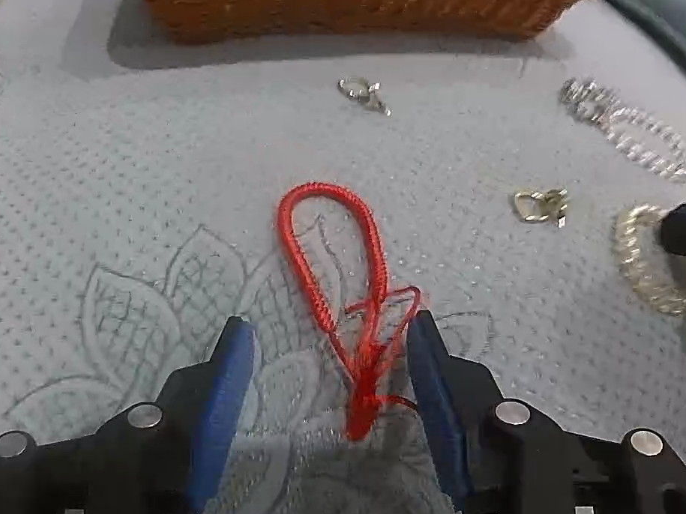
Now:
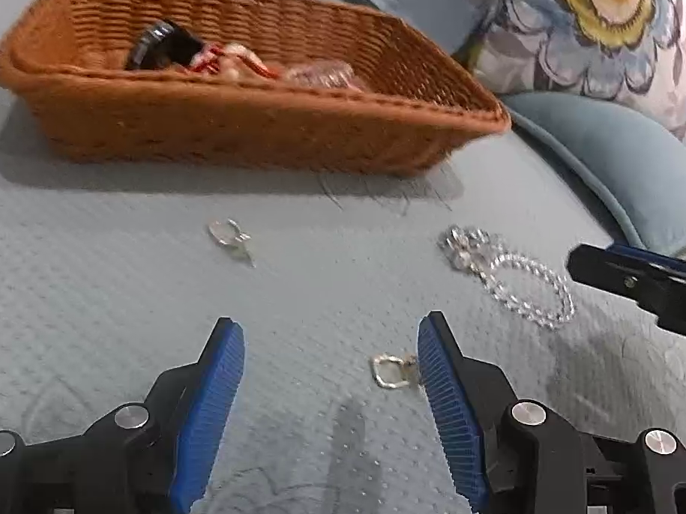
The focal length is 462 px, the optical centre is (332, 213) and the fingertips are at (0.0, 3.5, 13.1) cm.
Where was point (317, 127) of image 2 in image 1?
out of view
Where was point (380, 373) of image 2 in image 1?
[520, 207]
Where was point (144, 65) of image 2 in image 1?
out of view
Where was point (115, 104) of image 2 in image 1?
out of view
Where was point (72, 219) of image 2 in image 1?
[199, 89]
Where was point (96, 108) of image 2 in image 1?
out of view
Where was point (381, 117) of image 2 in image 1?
out of view
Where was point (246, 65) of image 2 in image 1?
out of view
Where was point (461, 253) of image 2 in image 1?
[582, 104]
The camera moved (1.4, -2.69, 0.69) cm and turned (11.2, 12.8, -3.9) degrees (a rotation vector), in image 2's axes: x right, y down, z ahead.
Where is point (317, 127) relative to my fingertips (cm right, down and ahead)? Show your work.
Same point in image 1: out of view, so can't triangulate
Depth ≈ 23.1 cm
Right of the camera = (x - centre x) * depth / focal length = (317 - 332) * 23.1 / 462 = -0.8 cm
Down from the camera = (y - centre y) * depth / focal length = (127 - 213) * 23.1 / 462 = -4.3 cm
Offset = (right, down, depth) - fingertips = (-0.8, -4.3, 23.1) - (0.0, 3.5, 13.1) = (-0.8, -7.8, 10.0) cm
Would the fingertips close on that exact spot? no
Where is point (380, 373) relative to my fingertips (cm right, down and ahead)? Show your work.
Same point in image 1: (520, 207)
Lens distortion: too large to triangulate
Depth ≈ 17.3 cm
Right of the camera ≈ 1.9 cm
Down from the camera ≈ 6.3 cm
Offset = (right, down, depth) - fingertips = (1.9, 6.3, 17.3) - (0.0, 3.5, 13.1) = (1.9, 2.8, 4.2) cm
Would the fingertips close on that exact spot? no
